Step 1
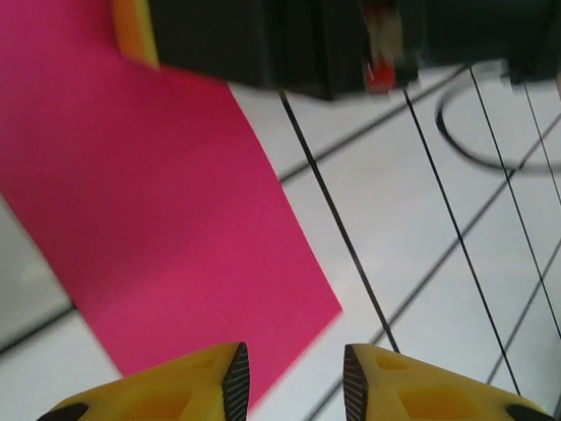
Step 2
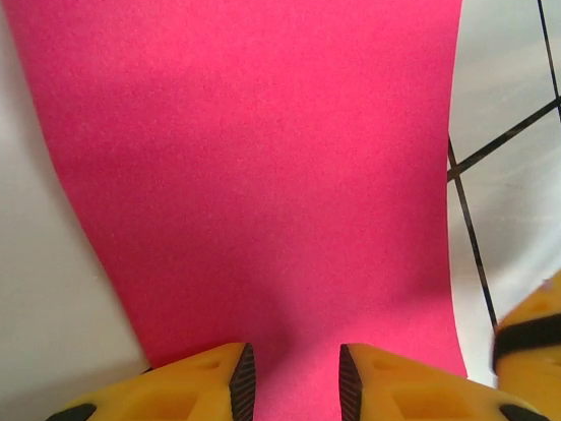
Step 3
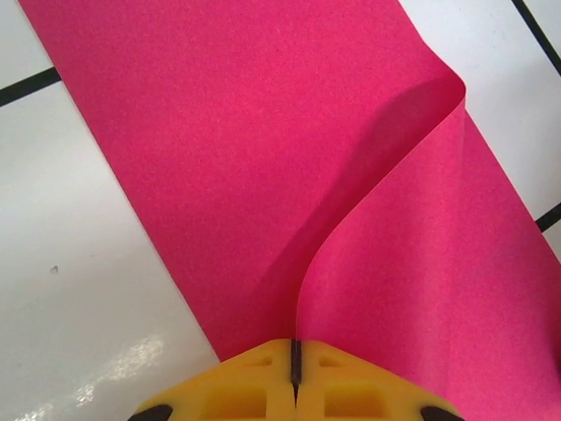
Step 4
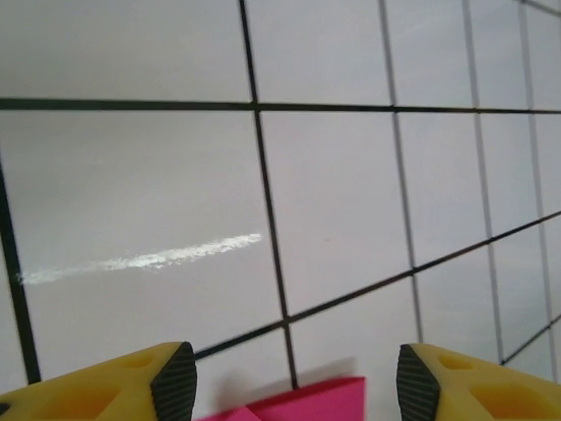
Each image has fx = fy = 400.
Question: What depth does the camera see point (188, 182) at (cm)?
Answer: 16.2 cm

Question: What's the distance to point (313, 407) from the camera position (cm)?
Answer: 19.1 cm

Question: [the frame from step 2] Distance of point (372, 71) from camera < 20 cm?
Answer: Yes

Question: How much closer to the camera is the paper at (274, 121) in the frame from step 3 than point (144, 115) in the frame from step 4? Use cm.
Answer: 4.6 cm

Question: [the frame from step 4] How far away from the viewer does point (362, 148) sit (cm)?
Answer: 22.3 cm

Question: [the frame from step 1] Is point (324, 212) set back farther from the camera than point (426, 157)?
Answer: No

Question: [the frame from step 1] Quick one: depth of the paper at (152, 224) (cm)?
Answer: 14.8 cm

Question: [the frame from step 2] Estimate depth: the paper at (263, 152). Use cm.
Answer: 9.9 cm

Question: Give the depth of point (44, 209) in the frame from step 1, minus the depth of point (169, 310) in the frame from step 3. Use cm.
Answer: 3.2 cm

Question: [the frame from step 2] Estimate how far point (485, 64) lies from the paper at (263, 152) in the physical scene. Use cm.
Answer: 11.4 cm

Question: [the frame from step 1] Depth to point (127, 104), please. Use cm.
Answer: 14.7 cm

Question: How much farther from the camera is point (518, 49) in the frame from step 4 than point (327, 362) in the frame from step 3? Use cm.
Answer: 26.6 cm

